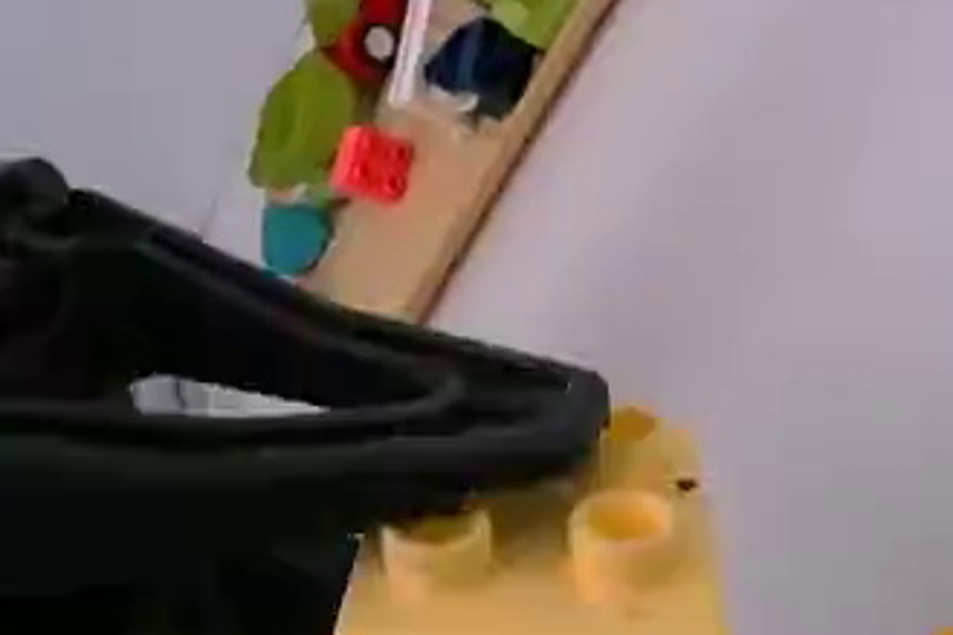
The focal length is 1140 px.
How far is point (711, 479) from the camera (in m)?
0.34
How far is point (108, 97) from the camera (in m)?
0.82
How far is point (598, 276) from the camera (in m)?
0.43
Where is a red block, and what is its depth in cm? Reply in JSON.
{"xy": [372, 166], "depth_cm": 56.9}
